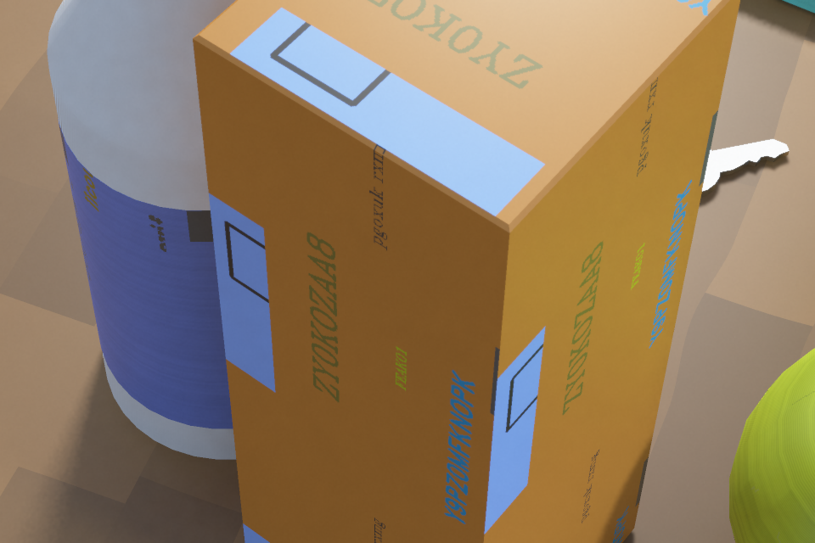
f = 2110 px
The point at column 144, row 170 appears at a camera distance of 44.9 cm.
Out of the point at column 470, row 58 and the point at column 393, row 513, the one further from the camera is the point at column 393, row 513.
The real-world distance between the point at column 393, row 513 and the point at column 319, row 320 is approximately 5.8 cm.
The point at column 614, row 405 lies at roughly 45.1 cm from the camera.
